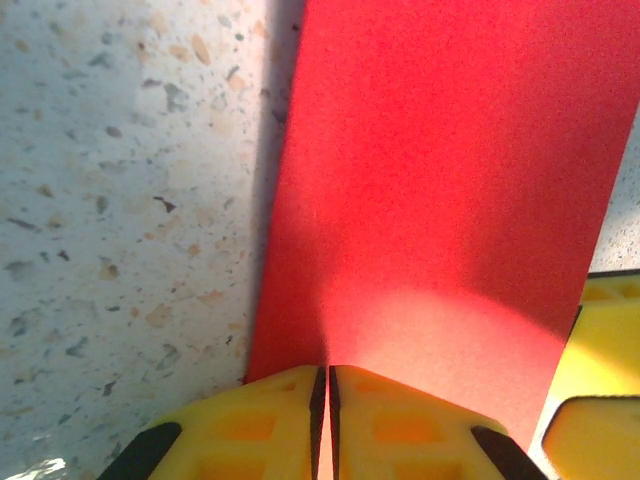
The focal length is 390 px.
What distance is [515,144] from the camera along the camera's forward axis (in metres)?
0.10

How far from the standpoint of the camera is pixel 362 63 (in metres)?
0.07

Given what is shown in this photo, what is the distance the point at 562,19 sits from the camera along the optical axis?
9.0 centimetres

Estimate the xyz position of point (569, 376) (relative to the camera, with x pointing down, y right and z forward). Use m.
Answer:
(0.042, 0.077, 0.118)

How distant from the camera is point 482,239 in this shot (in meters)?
0.10

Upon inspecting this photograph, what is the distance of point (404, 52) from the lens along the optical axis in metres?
0.07

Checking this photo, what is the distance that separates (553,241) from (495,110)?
4.5 centimetres

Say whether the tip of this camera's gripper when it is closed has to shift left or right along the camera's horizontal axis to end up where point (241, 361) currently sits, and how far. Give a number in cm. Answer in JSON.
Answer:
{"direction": "left", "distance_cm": 1.7}

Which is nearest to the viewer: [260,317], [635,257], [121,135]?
[121,135]

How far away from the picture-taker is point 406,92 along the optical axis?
7.7 cm

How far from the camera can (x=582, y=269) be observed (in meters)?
0.12

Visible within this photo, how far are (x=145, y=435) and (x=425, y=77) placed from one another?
0.08 m

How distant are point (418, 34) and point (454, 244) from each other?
0.05 m

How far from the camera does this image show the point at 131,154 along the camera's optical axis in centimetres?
5.3

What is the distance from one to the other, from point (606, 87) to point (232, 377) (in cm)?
11.8

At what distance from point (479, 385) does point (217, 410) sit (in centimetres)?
8.6

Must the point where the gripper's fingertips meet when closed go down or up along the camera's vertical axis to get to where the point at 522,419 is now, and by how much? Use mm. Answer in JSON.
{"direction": "down", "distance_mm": 25}

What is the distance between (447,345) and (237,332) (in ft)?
0.21

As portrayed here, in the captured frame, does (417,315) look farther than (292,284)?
Yes

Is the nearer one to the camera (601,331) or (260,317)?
(260,317)

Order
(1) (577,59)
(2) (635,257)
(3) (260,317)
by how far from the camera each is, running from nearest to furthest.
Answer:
(3) (260,317)
(1) (577,59)
(2) (635,257)

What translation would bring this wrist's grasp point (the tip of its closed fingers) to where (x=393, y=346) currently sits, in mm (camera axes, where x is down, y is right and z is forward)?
(-6, 18, 8)

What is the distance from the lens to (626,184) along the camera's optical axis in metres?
0.16

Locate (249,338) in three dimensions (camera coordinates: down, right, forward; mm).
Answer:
(19, -14, 77)

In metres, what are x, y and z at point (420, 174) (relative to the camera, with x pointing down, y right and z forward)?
(-0.014, 0.022, 0.086)

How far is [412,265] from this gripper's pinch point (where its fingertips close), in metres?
0.04
